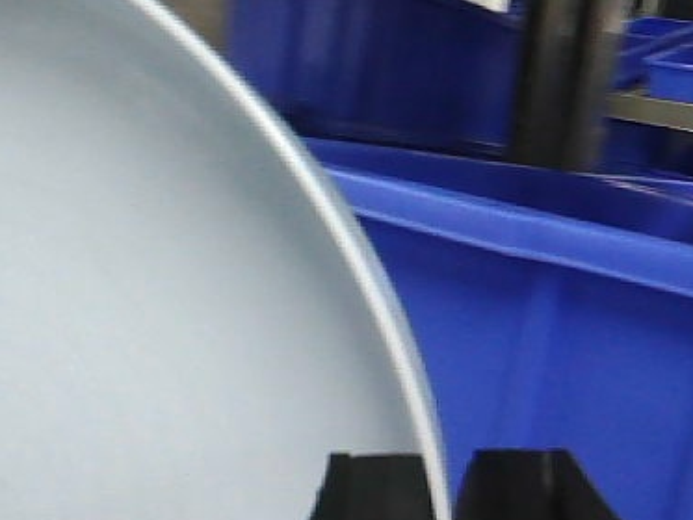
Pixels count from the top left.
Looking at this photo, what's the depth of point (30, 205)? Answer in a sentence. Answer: The depth at point (30, 205) is 6.3 inches.
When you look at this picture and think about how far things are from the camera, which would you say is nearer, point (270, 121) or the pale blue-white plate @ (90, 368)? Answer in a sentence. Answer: In this photo, of point (270, 121) and the pale blue-white plate @ (90, 368), the one closer to the camera is point (270, 121).
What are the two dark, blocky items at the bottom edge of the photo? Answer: Most likely the gripper's fingertips.
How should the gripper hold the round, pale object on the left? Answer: Gently, by its thin rim.
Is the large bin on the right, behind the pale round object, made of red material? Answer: No, that bin is blue.
